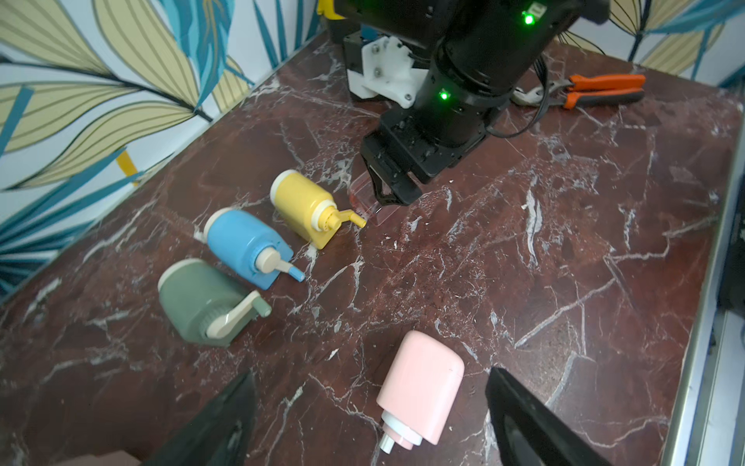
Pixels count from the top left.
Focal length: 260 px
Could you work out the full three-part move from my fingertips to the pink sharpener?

0.040 m to the right / 0.109 m down / 0.070 m forward

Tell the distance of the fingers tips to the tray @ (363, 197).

0.300 m

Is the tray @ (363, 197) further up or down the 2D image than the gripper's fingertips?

up

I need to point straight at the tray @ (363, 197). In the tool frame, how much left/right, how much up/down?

0.012 m to the left / 0.042 m down

